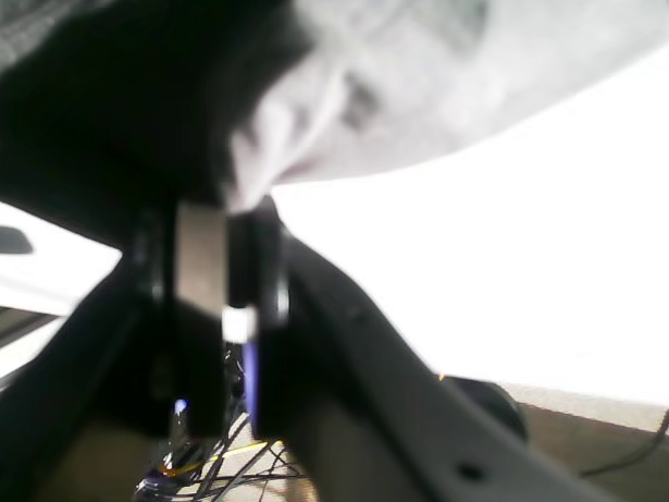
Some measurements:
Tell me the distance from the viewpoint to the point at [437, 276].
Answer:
15 cm
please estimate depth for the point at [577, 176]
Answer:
14 cm
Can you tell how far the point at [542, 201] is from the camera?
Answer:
14 cm
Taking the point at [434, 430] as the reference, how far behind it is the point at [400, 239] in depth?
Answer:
9 cm
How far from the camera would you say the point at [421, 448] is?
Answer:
6 cm
